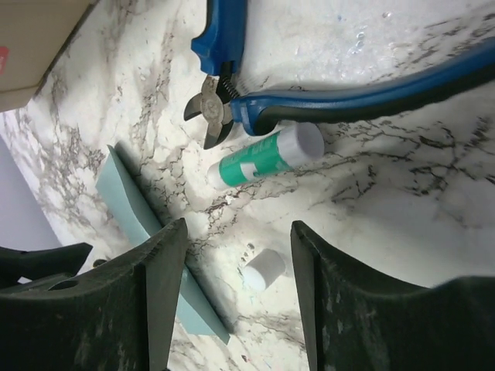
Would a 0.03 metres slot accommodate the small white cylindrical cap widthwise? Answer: Yes
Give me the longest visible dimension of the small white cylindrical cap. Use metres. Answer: 0.030 metres
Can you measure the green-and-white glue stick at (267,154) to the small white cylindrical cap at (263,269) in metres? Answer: 0.081 metres
